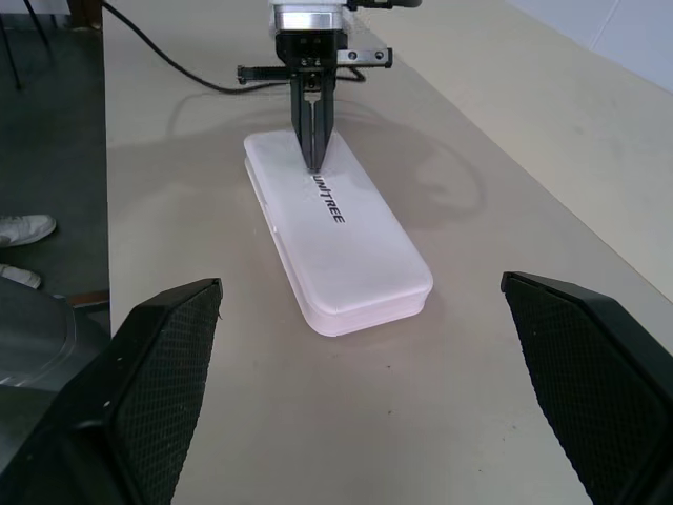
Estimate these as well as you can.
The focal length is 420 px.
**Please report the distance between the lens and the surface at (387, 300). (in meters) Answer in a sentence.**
The surface at (387, 300) lies at roughly 0.253 meters from the camera.

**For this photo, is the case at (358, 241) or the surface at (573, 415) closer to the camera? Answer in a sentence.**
Out of the case at (358, 241) and the surface at (573, 415), closest to the camera is the surface at (573, 415).

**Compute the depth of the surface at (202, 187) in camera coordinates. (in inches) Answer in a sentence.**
The distance between the lens and the surface at (202, 187) is 13.4 inches.

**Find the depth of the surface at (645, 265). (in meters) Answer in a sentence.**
In camera coordinates, the surface at (645, 265) has a depth of 0.341 meters.

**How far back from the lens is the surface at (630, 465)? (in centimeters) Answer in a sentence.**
The range from the camera to the surface at (630, 465) is 6.0 centimeters.

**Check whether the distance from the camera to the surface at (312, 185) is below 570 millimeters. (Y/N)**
Y

